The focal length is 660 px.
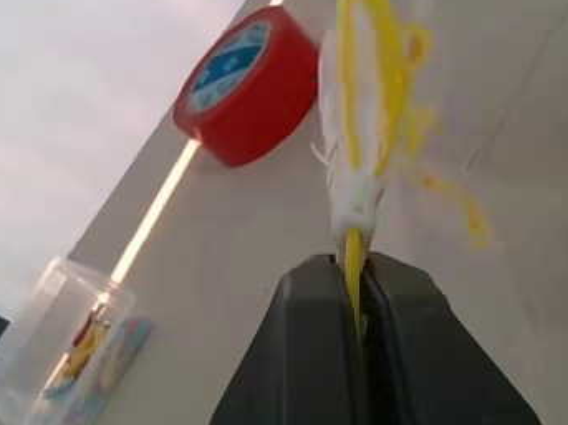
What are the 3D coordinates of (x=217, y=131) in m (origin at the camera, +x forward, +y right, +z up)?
(0.436, -0.044, 0.054)

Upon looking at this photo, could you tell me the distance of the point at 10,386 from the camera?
17.22 inches

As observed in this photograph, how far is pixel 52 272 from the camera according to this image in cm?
45.5

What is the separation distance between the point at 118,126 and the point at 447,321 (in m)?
0.787

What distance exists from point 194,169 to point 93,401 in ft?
0.648

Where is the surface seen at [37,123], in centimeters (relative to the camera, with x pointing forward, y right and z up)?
(77.4, -29.1, 10.6)

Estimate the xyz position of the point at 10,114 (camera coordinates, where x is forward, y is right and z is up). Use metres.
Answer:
(0.758, -0.316, 0.113)

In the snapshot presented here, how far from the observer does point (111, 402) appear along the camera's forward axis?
0.391 meters

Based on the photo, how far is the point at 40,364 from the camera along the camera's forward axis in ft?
1.458

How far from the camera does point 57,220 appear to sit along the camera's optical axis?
0.806m

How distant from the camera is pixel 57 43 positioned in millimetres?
766

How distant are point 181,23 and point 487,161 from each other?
25.07 inches

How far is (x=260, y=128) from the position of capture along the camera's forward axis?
17.15 inches

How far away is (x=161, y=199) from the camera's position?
0.526 metres

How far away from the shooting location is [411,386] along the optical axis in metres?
0.065
